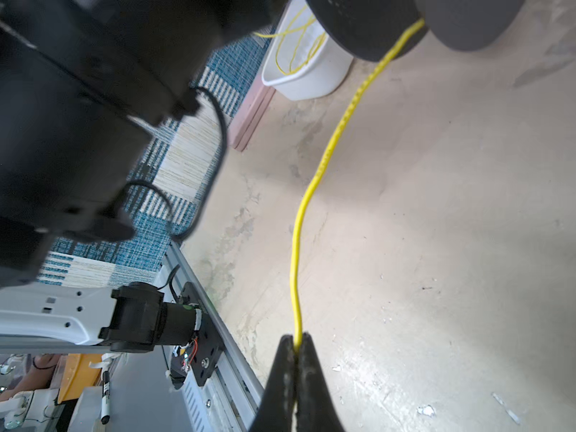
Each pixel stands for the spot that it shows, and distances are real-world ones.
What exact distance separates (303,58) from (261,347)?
0.468 m

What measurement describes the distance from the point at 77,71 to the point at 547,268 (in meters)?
0.260

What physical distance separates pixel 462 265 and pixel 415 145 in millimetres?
121

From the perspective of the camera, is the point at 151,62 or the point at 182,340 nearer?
the point at 151,62

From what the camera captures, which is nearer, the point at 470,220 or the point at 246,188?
the point at 470,220

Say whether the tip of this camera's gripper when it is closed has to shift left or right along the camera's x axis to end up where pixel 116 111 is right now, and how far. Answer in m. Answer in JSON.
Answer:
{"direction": "left", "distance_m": 0.062}

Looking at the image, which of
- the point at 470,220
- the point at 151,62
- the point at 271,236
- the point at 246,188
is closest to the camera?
the point at 151,62

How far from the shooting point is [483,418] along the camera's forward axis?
0.510ft

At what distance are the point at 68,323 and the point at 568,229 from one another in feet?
1.543

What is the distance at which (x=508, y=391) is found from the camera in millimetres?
151

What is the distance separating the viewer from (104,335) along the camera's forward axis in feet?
1.031

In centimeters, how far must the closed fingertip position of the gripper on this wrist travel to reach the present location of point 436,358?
15.1

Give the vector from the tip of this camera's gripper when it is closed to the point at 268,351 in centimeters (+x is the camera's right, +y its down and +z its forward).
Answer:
(-2.6, 10.9, 21.3)

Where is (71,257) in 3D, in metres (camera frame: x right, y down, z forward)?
(-0.507, 0.091, 0.587)

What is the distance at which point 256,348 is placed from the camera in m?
0.325

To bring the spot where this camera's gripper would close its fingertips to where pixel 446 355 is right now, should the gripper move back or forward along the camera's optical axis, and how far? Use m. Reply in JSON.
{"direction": "forward", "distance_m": 0.084}

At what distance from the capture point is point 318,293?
279 millimetres

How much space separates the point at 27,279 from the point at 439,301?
251 millimetres

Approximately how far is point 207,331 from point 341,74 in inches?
16.88

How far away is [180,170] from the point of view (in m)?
0.669

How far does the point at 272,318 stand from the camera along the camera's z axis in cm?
32.0

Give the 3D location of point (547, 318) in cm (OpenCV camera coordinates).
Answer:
(16.3, 6.0, 14.8)

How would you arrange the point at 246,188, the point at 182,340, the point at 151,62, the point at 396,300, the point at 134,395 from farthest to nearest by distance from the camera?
the point at 134,395
the point at 246,188
the point at 182,340
the point at 396,300
the point at 151,62

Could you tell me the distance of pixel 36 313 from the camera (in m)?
0.270

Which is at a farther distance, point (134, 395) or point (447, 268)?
point (134, 395)

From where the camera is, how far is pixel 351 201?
0.286m

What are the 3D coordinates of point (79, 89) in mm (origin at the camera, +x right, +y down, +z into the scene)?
(-68, -38, 80)
